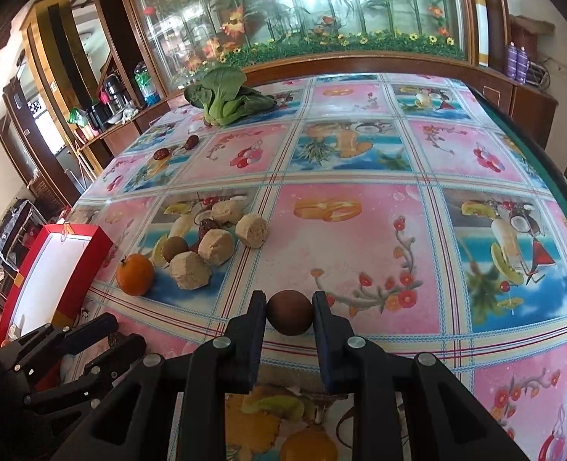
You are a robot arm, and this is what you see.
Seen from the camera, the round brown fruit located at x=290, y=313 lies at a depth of 4.2 in.
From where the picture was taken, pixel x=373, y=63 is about 33.7 in away.
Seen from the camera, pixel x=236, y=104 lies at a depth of 13.7 in.
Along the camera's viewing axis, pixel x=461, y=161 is 7.5 in out.
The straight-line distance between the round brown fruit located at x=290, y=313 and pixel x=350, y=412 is 2.5 in.
